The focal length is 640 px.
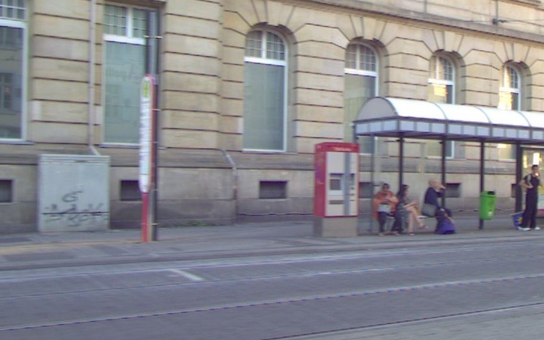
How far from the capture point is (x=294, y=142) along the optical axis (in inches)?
742

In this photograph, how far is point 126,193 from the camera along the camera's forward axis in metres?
15.9

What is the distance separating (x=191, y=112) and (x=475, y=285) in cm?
1031

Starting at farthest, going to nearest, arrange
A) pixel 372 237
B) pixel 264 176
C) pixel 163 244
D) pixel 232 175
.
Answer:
pixel 264 176
pixel 232 175
pixel 372 237
pixel 163 244

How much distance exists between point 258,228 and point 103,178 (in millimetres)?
3618

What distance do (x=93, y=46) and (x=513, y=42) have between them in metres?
15.1

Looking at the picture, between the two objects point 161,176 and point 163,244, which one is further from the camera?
point 161,176

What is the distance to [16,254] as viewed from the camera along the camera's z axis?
371 inches

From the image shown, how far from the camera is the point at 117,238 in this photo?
11850 mm

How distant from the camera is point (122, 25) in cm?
1630

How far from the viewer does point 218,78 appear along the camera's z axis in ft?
56.8

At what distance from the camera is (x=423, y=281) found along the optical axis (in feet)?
26.5

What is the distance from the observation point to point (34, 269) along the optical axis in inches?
347

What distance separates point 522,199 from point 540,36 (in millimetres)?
9368

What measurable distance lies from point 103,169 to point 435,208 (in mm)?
7663

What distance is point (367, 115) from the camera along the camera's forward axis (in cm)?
1431

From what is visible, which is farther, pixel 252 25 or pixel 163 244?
pixel 252 25

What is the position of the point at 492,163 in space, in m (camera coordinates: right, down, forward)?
(7.84, -0.22, 22.50)

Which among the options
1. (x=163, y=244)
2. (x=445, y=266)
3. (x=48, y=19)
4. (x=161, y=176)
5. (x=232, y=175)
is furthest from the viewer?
(x=232, y=175)

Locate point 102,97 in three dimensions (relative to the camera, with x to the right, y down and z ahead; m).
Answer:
(-4.16, -1.72, 16.16)

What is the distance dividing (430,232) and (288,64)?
24.7ft

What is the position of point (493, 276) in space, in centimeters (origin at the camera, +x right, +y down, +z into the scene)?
(292, 136, 836)

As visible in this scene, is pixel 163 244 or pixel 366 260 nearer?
pixel 366 260
